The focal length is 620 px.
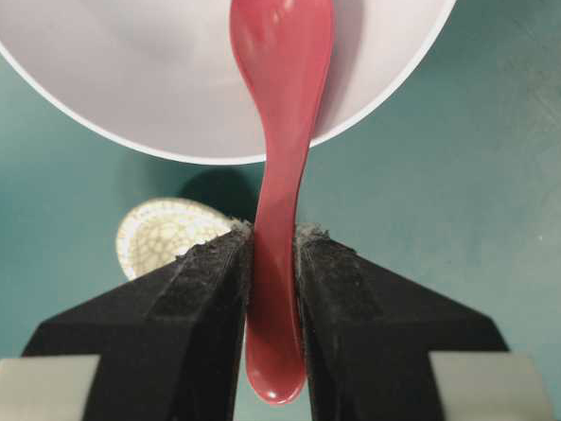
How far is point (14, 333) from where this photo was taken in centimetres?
35.9

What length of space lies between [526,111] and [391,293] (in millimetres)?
181

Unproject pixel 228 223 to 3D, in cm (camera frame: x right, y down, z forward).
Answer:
(-2.2, 0.6, 26.5)

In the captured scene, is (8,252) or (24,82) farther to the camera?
(8,252)

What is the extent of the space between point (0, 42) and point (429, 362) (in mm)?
176

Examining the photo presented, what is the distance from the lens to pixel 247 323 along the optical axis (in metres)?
0.145

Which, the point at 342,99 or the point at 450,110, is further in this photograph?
the point at 450,110

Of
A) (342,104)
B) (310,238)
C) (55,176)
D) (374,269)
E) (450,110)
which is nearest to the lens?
(374,269)

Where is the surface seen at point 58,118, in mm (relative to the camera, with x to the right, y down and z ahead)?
(-103, -42, 284)

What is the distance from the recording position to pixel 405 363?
0.252ft

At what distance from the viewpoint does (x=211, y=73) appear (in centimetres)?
22.2

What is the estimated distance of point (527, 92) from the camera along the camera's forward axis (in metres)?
0.246

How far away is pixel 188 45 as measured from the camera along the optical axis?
0.227 m

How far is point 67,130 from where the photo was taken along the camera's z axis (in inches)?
11.27

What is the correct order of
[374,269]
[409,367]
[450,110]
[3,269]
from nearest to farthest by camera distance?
[409,367], [374,269], [450,110], [3,269]

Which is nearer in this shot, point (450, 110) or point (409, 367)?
point (409, 367)

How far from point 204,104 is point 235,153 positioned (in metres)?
0.024

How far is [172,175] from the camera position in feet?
0.951

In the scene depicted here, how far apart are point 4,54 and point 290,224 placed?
0.117 metres

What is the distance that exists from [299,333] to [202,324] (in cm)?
5.3

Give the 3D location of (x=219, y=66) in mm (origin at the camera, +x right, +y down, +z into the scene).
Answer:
(-22, -52, 223)

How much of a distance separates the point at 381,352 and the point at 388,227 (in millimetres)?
212

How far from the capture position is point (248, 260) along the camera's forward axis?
13.8cm
